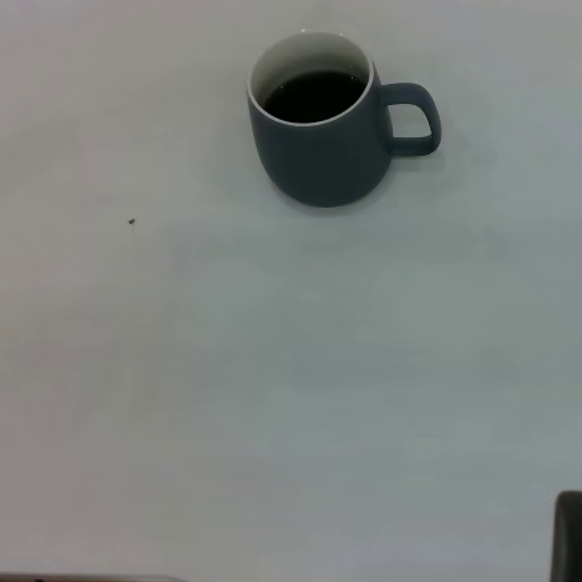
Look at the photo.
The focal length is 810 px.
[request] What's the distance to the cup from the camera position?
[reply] Roughly 52.9 cm
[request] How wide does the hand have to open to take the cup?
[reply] Roughly 10.2 cm
